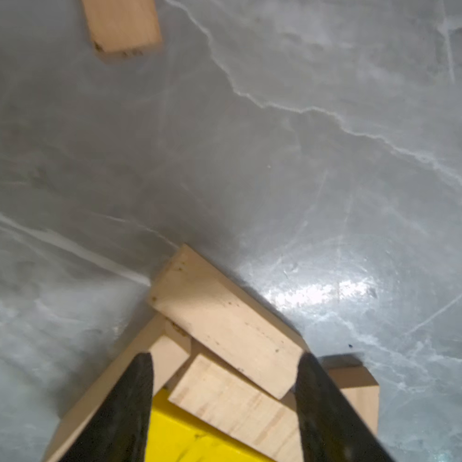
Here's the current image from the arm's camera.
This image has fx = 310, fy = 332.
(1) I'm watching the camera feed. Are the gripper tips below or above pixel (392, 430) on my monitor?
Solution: The gripper tips appear above pixel (392, 430) in the picture.
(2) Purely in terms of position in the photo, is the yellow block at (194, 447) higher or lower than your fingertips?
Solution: In the photo, the yellow block at (194, 447) appears lower than the fingertips.
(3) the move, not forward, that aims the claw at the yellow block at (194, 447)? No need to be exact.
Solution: You'd go 0.01 m left and 0.07 m down.
